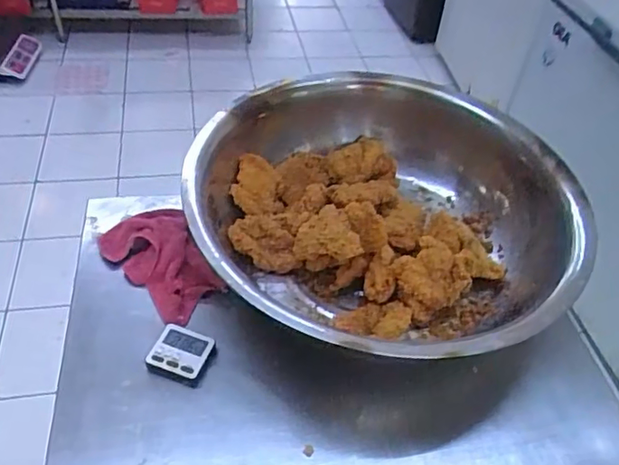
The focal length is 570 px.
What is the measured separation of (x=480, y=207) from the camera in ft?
3.097

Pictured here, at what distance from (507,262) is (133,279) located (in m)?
0.568

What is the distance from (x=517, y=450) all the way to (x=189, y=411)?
0.404 m

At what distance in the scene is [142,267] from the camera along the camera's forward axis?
0.846 m

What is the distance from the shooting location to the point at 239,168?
925 mm

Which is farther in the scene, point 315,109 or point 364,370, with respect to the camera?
point 315,109

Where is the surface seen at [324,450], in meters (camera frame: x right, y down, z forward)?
(0.018, 0.258, 0.675)

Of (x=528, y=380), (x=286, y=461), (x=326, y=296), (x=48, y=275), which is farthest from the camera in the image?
(x=48, y=275)

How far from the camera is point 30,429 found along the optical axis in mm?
1717

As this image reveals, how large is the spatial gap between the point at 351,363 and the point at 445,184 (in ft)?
1.223

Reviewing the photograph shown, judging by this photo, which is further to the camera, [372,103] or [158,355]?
[372,103]

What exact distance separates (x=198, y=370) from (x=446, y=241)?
1.306 feet

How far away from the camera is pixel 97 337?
0.768 m

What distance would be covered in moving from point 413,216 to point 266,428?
42.2 centimetres

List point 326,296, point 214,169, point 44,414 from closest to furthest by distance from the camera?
point 326,296, point 214,169, point 44,414

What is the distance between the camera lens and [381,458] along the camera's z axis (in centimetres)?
67.5

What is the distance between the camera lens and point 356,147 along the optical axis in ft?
3.308

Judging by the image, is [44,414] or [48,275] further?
[48,275]

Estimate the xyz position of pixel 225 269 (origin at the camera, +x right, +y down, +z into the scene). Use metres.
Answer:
(-0.100, 0.044, 0.678)

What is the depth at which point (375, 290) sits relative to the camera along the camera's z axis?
792 mm

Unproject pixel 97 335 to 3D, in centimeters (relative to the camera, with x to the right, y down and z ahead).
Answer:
(-28.8, 13.9, 77.1)

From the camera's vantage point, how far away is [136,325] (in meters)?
0.788

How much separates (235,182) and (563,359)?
552 millimetres
